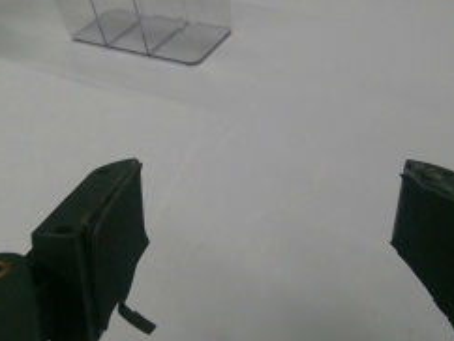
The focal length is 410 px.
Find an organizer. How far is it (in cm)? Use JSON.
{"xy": [143, 2], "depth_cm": 27.0}
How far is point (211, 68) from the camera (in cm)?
29.0
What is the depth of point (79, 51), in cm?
32.2
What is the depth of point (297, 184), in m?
0.21
